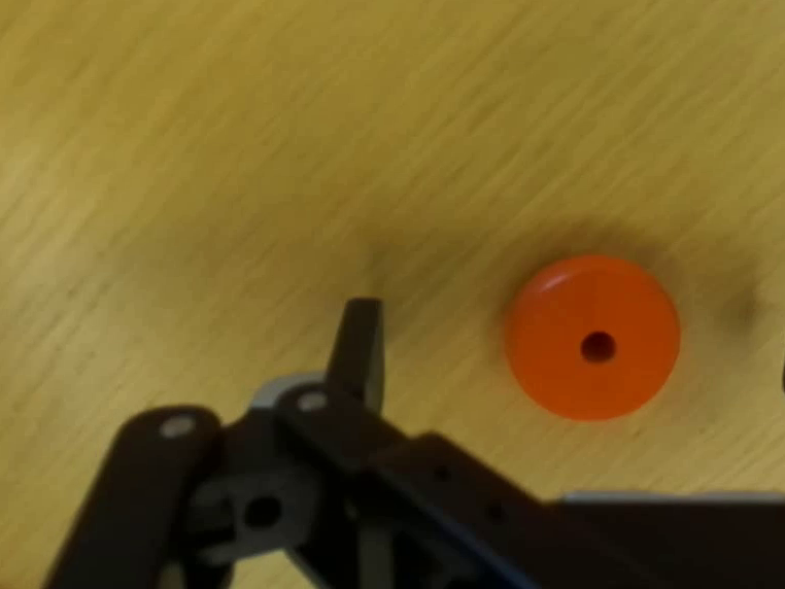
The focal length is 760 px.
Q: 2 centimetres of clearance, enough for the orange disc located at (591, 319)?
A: Nope.
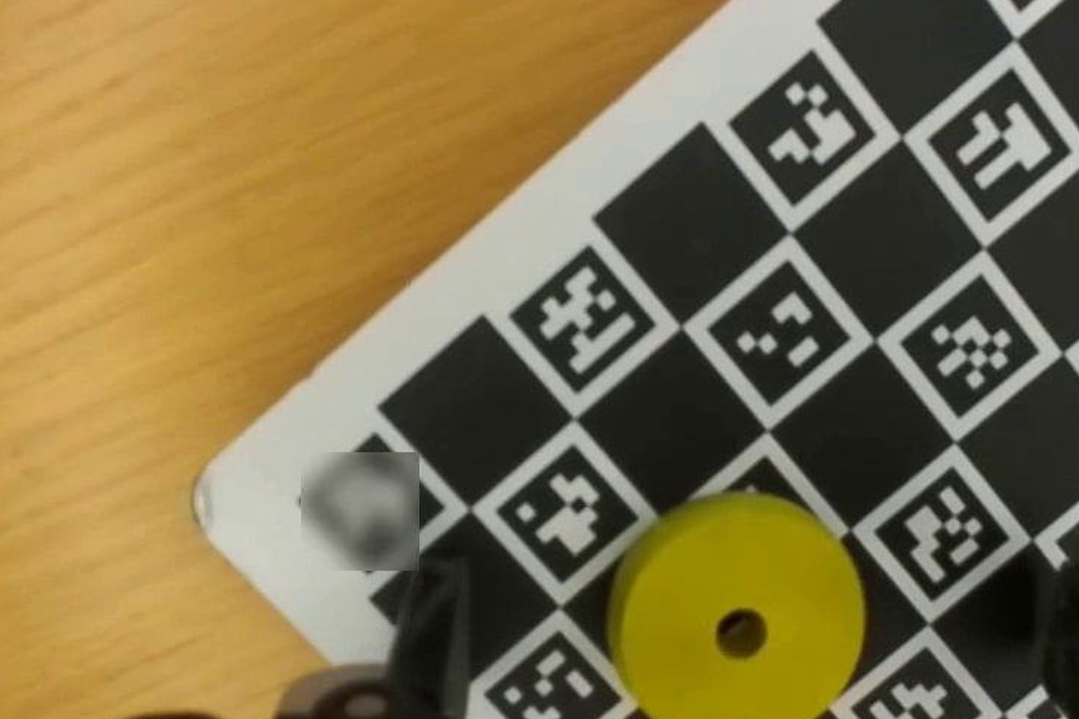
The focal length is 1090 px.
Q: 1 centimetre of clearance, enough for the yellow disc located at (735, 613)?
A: Nope.
